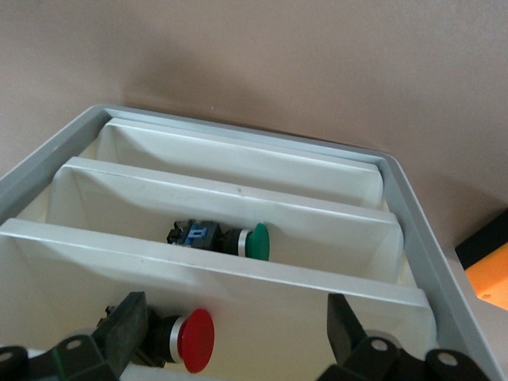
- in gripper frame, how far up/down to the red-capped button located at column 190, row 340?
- 3.3 centimetres down.
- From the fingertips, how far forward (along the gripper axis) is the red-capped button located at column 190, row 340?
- 2.7 centimetres.
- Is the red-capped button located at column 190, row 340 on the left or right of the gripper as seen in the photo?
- Left.
